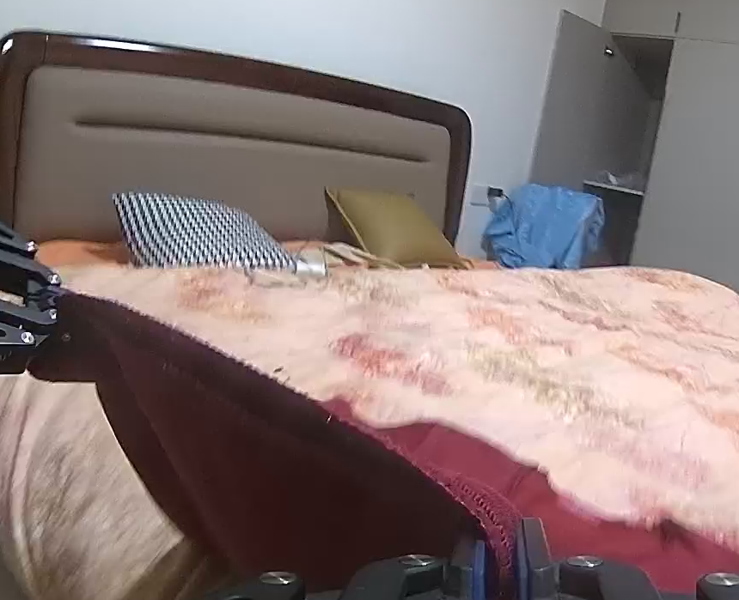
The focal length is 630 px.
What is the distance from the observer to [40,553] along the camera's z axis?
48.9 cm

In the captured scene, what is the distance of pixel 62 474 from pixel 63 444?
49mm

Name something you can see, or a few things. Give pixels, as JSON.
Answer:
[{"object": "quilt", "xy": [666, 355]}]

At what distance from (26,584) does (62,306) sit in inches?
14.37

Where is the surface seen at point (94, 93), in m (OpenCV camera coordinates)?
(-0.787, -0.583, 1.624)

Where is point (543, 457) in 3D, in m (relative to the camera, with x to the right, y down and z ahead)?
(0.183, 0.167, 0.651)

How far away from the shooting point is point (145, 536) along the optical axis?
45.7cm

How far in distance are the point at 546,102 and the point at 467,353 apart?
8.363 ft

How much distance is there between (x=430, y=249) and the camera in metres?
2.14

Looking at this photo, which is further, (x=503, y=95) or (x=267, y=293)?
(x=503, y=95)

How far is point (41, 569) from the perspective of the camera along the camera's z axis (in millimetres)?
480

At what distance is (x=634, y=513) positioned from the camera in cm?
54.6

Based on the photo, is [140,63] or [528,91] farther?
[528,91]

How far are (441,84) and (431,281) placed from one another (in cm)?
152.6

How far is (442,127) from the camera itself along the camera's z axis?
2490 millimetres

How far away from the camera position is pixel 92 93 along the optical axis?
1.62 m

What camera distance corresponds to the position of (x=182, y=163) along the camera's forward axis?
1829 mm

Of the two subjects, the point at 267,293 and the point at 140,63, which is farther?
the point at 140,63
